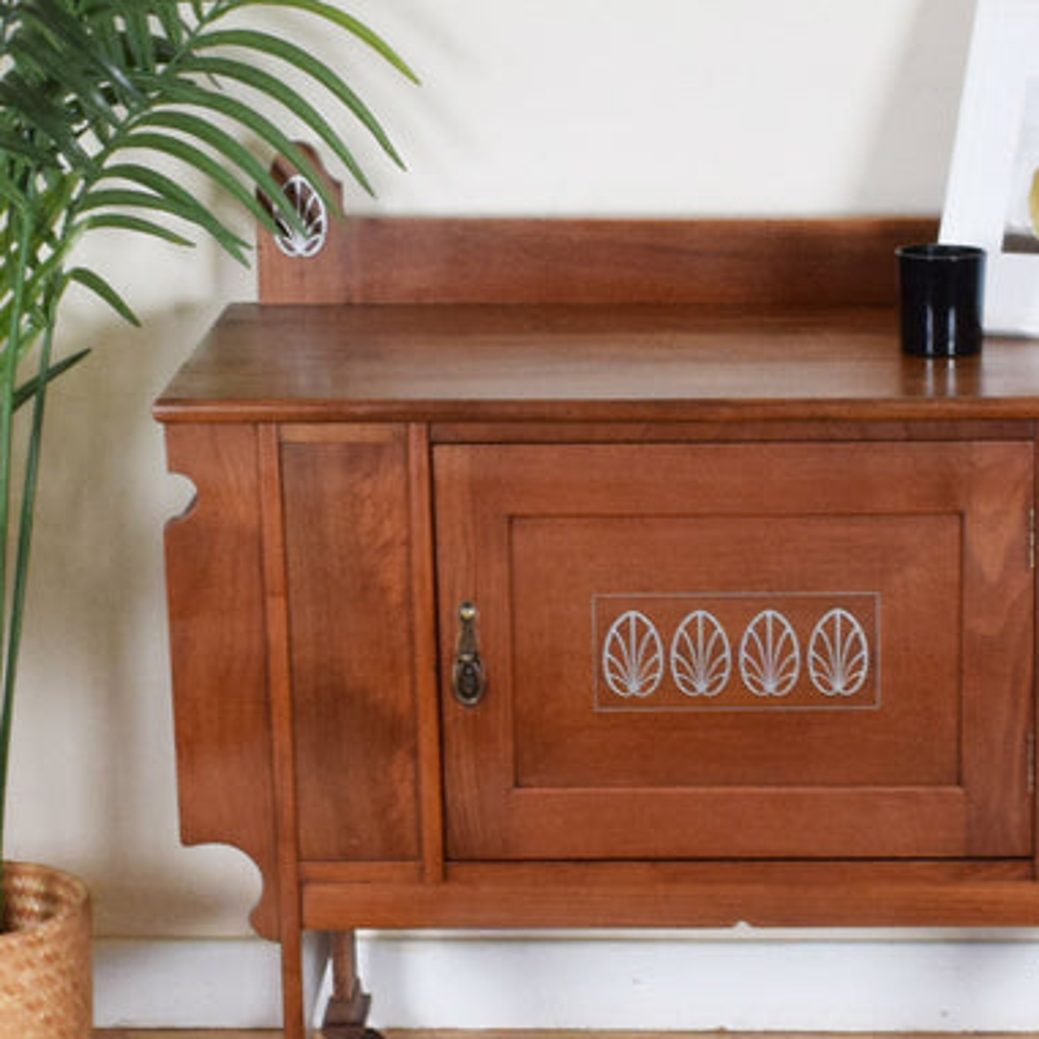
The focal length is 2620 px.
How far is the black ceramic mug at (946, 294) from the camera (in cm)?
245.3
